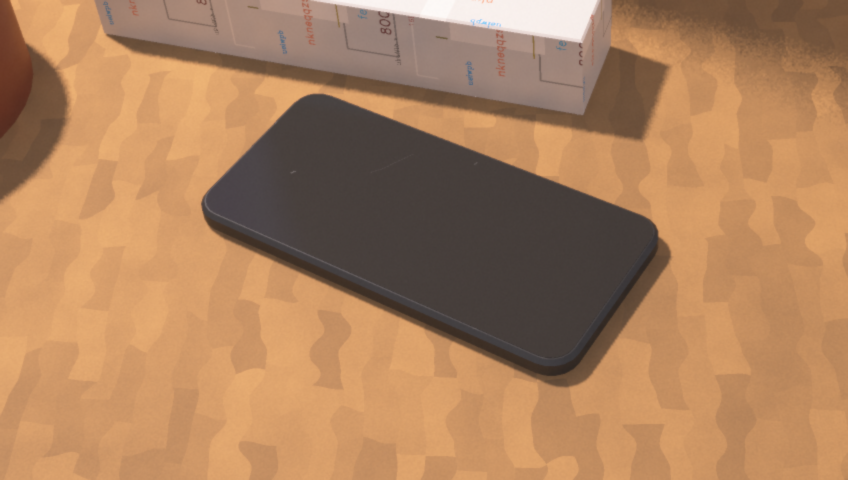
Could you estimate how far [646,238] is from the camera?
0.505 meters

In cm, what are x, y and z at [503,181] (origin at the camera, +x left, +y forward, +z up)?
(-2.8, 52.8, 2.0)

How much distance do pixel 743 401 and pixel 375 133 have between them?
16.8 cm

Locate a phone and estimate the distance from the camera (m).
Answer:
(435,231), 0.515 m

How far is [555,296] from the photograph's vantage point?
1.610ft

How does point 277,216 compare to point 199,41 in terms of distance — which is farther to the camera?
point 199,41

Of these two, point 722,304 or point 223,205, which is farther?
point 223,205

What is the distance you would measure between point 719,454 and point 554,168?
5.21 inches

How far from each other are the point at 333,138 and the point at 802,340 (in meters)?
0.181

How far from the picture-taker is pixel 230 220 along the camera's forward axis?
1.727 ft

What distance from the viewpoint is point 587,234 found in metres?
0.508

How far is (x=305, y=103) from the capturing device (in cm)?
56.4

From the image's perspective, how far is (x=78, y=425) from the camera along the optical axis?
0.481m

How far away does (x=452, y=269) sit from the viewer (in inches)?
19.77

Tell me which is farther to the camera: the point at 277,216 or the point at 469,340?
the point at 277,216

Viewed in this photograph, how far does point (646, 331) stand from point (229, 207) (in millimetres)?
152

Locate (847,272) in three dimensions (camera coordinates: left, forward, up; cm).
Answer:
(-13.9, 49.8, -1.1)

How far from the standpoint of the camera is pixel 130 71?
0.598m
